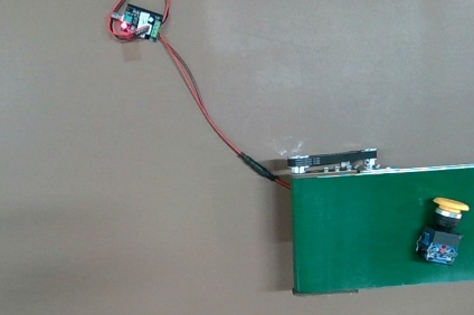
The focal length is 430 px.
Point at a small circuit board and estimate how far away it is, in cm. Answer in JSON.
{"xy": [135, 17], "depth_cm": 56.0}
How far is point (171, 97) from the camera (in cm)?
58.4
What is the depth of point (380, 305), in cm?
63.0
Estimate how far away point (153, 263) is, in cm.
61.7
